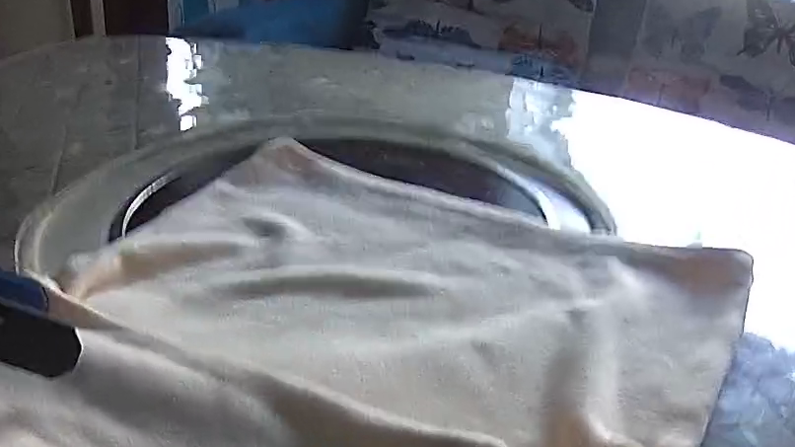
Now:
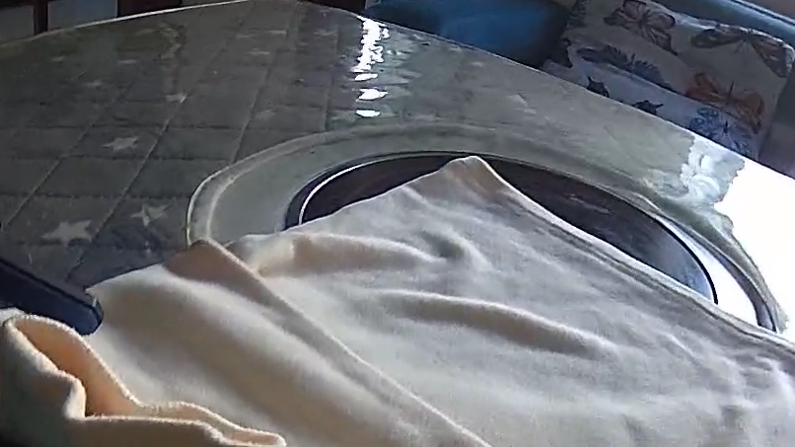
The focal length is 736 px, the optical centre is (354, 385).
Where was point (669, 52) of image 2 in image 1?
[473, 13]
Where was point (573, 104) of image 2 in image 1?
[377, 73]
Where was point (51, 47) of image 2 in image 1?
out of view
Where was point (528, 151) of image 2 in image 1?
[338, 125]
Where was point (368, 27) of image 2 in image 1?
[167, 46]
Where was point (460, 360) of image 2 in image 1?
[296, 325]
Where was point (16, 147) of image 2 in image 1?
out of view
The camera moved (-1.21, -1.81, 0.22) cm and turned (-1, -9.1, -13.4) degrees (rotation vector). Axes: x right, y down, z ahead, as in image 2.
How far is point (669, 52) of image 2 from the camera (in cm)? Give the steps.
Match in image 1: (473, 13)
Lens distortion: too large to triangulate
Depth by eye ≈ 162.6 cm
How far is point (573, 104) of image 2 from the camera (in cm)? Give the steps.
Match in image 1: (377, 73)
Lens distortion: too large to triangulate
Depth by eye ≈ 60.6 cm
